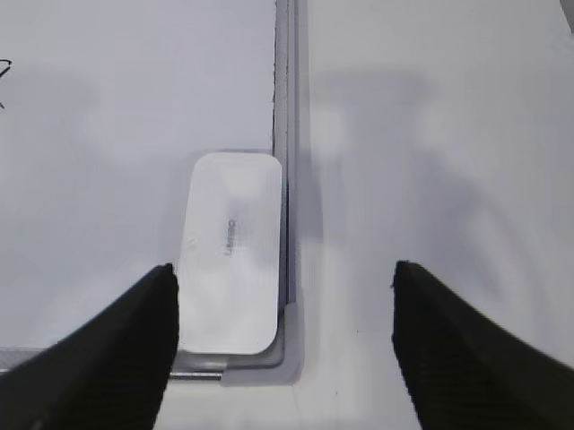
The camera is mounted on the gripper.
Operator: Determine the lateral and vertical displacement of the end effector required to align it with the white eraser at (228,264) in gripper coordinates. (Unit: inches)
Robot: 1.3 inches left and 2.9 inches down
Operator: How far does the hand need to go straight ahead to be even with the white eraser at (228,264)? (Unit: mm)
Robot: 127 millimetres
